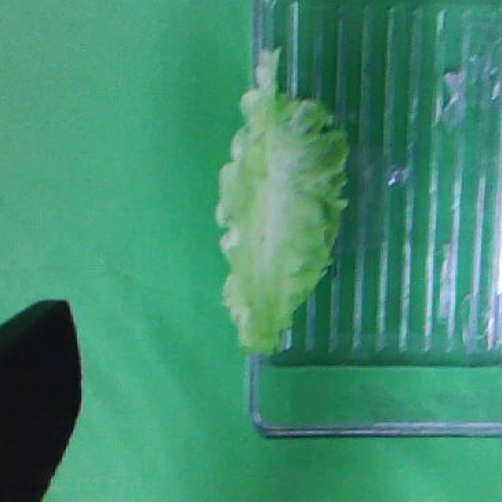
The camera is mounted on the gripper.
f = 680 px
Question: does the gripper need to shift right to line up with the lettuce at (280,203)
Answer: no

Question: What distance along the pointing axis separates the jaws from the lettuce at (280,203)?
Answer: about 6.6in

